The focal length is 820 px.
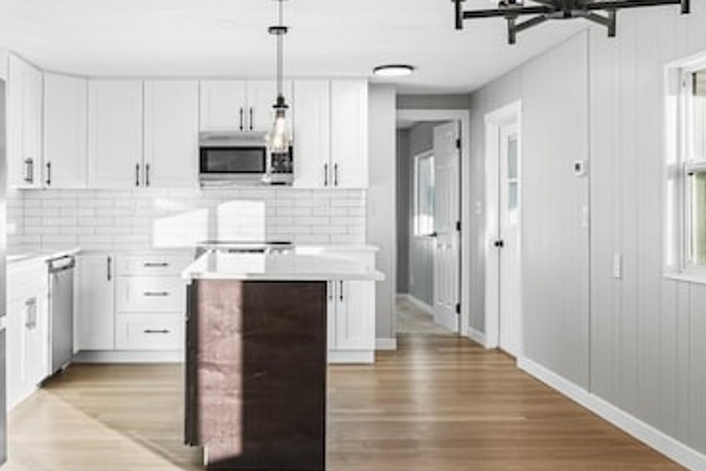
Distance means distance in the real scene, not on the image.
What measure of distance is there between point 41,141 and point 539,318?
3972 mm

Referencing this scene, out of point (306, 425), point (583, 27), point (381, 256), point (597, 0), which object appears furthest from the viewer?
point (381, 256)

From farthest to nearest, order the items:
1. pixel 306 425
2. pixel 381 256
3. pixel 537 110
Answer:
pixel 381 256 → pixel 537 110 → pixel 306 425

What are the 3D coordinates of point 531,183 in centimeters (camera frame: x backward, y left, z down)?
(-619, -132, -39)

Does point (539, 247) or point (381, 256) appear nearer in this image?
point (539, 247)

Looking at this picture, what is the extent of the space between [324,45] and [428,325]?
13.2 feet

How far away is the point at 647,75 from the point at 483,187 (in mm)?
3038

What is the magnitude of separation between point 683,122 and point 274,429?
8.14ft

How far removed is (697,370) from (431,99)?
434 centimetres

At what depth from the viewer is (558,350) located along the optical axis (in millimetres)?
5652

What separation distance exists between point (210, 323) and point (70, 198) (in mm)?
3337

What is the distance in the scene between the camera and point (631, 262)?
15.0 ft

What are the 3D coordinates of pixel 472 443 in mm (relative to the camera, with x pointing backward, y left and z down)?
(-4376, -612, 1076)

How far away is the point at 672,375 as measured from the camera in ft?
13.6

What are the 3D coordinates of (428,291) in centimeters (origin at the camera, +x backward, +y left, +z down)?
(-989, -88, 66)

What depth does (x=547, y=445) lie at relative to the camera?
14.3 ft

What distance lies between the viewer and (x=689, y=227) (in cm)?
417

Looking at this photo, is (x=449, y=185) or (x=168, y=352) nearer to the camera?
(x=168, y=352)

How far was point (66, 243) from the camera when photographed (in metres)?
6.58

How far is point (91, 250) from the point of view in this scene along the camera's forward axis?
21.1ft

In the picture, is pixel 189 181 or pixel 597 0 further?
pixel 189 181

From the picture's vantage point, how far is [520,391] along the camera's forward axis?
5622mm

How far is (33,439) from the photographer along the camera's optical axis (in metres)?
4.22
